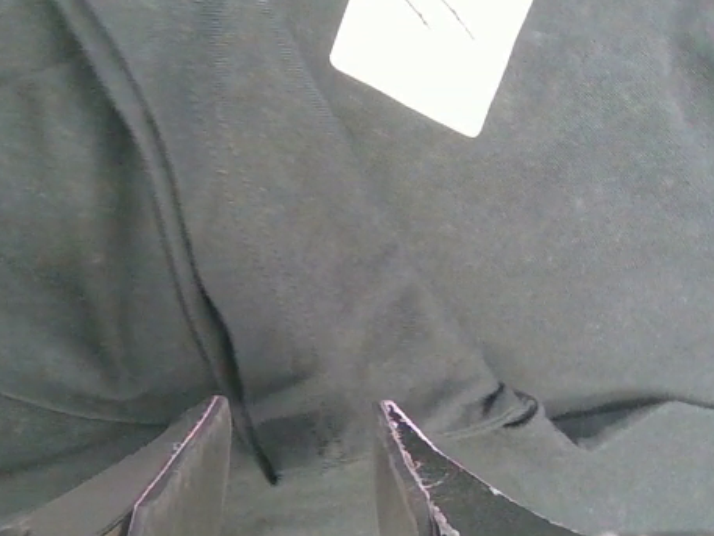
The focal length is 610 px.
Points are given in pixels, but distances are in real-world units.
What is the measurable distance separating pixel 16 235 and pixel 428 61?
0.113m

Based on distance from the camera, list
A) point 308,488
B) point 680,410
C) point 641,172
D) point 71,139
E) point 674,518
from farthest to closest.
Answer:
point 674,518, point 680,410, point 641,172, point 308,488, point 71,139

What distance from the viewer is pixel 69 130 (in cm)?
13.4

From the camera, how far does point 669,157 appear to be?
0.220 meters

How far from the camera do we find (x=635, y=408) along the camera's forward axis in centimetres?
25.1

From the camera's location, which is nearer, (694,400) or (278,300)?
(278,300)

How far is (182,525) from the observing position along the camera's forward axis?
9.3 cm

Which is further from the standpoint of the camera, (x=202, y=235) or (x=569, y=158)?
(x=569, y=158)

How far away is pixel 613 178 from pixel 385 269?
89 millimetres

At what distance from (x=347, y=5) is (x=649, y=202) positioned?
5.19 inches

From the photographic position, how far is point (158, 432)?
16.1cm

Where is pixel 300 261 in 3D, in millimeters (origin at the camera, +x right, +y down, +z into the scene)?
(-16, -2, 167)

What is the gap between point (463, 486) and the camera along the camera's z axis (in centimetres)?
9.0

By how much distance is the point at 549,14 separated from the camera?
18.2 cm

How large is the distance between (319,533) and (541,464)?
0.094 m

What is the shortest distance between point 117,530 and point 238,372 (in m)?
0.092

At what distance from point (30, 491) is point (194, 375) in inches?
1.99

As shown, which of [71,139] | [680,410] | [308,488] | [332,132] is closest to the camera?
[71,139]

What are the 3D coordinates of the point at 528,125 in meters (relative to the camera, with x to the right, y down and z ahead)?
(0.052, -0.043, 0.190)

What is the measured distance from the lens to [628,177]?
0.214 m

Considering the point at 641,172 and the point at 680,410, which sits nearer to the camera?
the point at 641,172

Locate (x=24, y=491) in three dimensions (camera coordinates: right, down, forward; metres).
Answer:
(-0.085, 0.057, 0.148)

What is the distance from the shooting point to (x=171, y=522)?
3.40 inches
